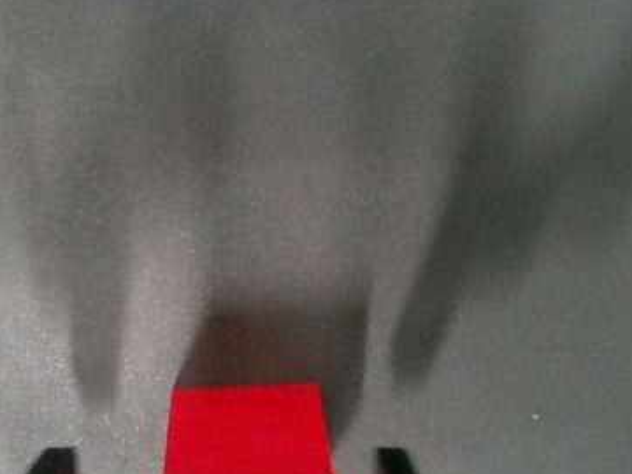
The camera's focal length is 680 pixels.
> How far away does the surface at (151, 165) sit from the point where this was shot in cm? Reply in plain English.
Seen from the camera, the surface at (151, 165) lies at a depth of 12.8 cm.
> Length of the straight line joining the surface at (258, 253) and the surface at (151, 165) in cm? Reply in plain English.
The 3D distance between the surface at (258, 253) and the surface at (151, 165) comes to 2.8 cm.
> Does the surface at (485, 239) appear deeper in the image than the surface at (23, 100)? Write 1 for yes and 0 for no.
1
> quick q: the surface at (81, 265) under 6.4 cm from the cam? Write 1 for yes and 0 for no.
0
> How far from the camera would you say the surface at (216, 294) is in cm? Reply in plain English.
The distance between the lens and the surface at (216, 294) is 14.3 cm.
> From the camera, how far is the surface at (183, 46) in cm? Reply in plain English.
In camera coordinates, the surface at (183, 46) has a depth of 11.9 cm.
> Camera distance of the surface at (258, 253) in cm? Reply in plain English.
The distance between the lens and the surface at (258, 253) is 14.0 cm.
